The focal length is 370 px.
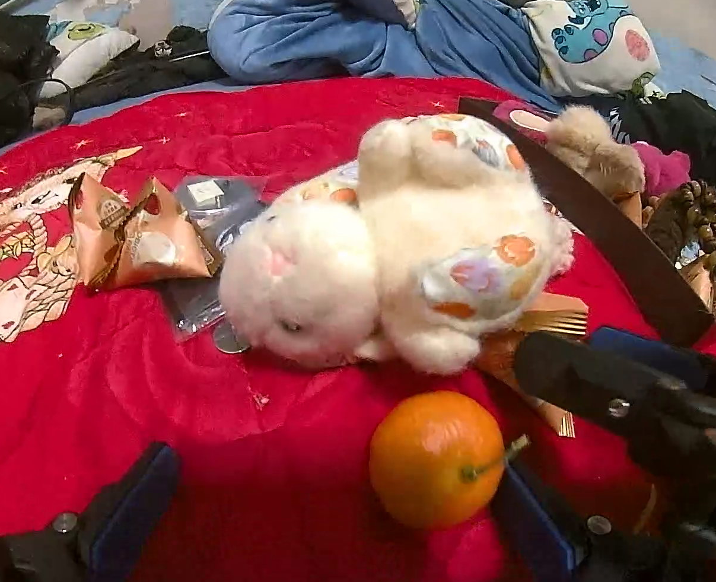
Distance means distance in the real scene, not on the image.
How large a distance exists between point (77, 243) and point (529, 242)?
179mm

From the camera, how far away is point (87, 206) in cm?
13.2

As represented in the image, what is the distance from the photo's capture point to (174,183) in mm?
226

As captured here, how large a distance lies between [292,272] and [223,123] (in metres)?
0.342

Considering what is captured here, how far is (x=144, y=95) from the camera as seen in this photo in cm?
58.3

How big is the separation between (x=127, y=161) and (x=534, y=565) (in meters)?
0.384

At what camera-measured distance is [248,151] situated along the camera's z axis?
282 mm

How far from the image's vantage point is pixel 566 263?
0.551 ft

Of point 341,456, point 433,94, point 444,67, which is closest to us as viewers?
point 341,456

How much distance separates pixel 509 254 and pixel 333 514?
0.083 m

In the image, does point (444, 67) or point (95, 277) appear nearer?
point (95, 277)

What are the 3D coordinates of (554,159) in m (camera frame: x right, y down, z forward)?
(0.146, -0.102, 0.229)

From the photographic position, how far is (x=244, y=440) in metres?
0.103

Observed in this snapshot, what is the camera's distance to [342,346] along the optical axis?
0.359 ft

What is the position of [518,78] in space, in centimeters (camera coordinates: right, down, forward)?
(36.7, -49.3, 66.6)

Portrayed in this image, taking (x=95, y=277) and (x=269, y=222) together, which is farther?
(x=95, y=277)

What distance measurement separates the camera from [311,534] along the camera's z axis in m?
0.082

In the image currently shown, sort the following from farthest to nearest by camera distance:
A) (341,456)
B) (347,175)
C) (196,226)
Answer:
(196,226), (347,175), (341,456)

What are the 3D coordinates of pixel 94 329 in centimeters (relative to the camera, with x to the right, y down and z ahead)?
(-11.2, 1.3, 12.5)

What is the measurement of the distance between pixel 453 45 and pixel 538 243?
2.480 feet

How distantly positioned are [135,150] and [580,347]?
0.387 m

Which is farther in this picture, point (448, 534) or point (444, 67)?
point (444, 67)

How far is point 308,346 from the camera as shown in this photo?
0.108 metres
